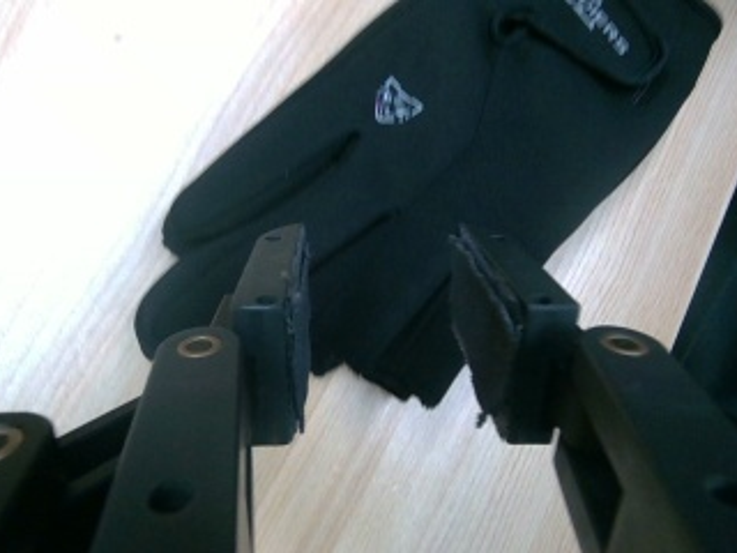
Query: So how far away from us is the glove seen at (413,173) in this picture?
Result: 179 mm
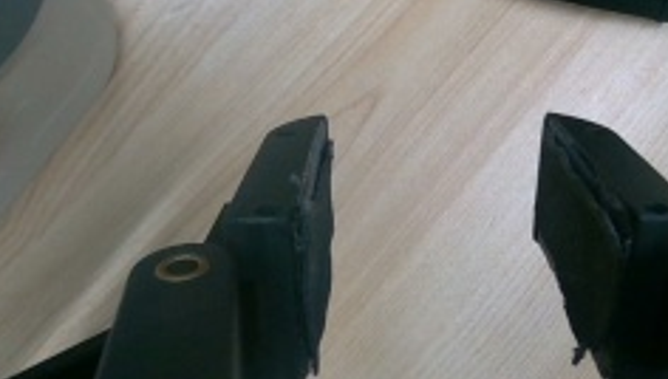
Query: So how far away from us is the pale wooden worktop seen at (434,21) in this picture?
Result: 203 mm
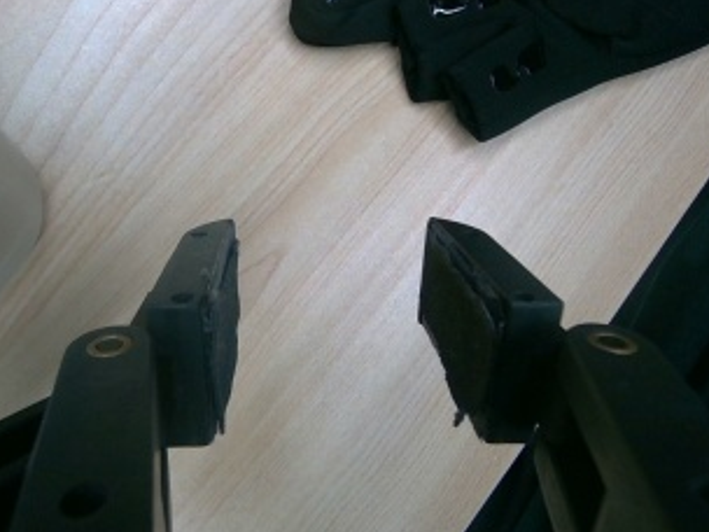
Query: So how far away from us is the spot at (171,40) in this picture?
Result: 178 mm
